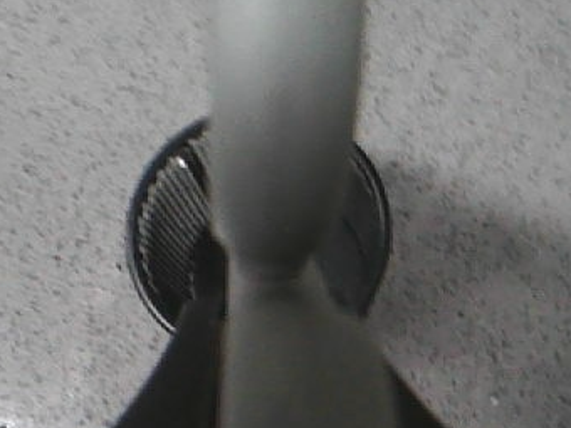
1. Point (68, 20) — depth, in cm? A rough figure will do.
41
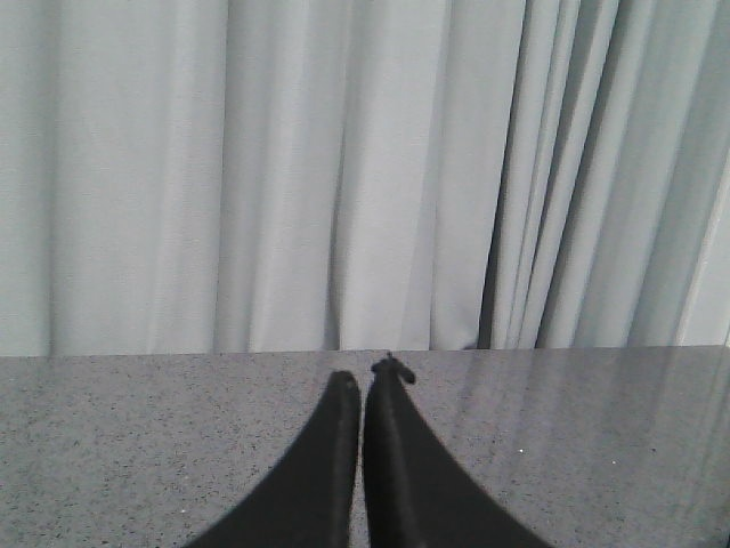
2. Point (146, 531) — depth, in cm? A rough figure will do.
36
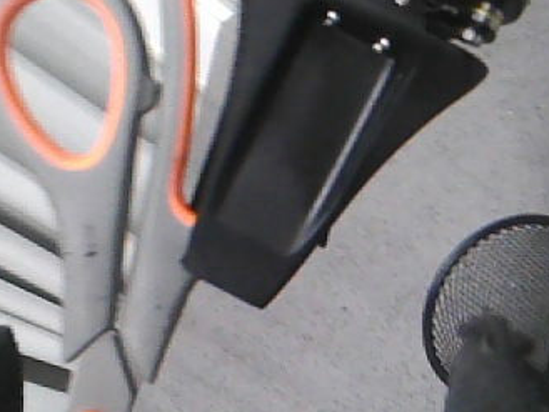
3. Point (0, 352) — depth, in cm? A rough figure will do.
10
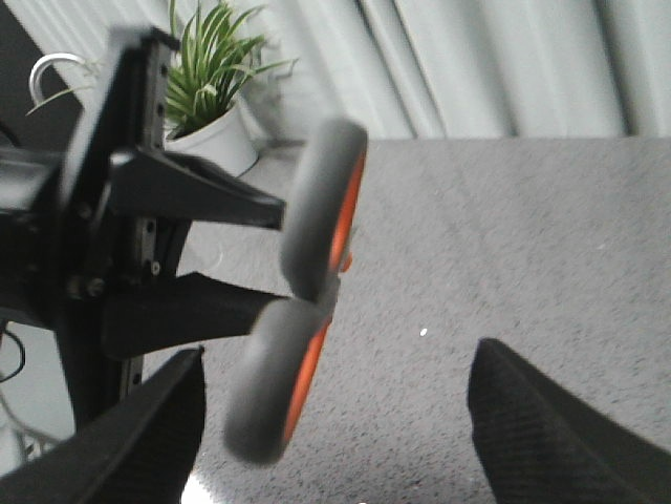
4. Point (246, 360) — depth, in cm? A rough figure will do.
10
